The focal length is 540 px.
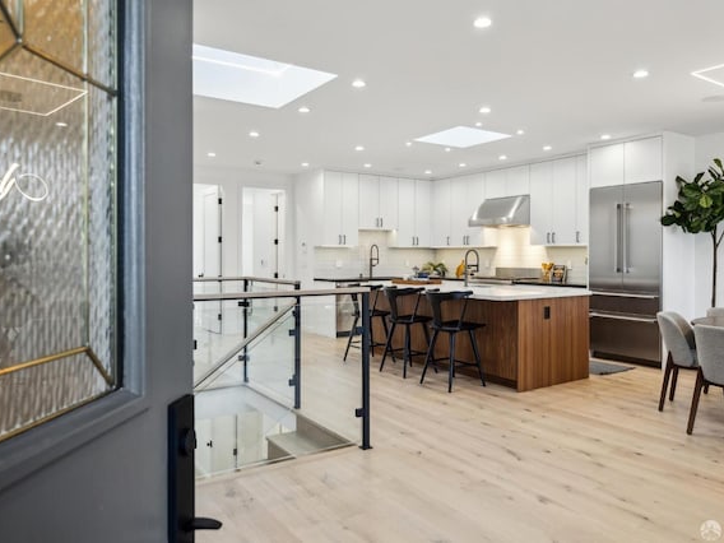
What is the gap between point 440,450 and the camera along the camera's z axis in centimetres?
348

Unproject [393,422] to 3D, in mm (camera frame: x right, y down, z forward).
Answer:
(236, 1135, 4069)

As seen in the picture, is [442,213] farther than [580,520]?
Yes

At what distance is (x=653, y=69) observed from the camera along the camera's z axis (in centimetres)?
405

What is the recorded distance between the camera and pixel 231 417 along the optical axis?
4.17 metres

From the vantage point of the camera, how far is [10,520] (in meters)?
0.38

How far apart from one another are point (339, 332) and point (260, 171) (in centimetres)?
577

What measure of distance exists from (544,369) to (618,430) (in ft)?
4.27

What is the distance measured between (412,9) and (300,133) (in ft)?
10.7

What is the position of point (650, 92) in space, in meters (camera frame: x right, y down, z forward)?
(2.49, -1.54, 4.60)

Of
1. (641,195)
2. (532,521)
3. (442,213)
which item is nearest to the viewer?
(532,521)

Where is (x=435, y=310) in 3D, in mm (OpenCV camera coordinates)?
(707, 374, 5199)

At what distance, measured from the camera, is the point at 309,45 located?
3698mm

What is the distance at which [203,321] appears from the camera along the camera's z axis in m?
3.71

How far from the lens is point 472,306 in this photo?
5.52m

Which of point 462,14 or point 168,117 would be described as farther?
point 462,14

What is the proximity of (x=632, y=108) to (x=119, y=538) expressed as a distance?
18.7 feet

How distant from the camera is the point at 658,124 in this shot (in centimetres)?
571

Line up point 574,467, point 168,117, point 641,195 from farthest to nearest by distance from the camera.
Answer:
point 641,195, point 574,467, point 168,117

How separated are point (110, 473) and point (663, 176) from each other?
6.72 m

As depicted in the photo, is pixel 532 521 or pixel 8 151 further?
pixel 532 521

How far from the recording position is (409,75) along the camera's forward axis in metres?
4.28

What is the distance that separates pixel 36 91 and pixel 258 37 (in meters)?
3.45
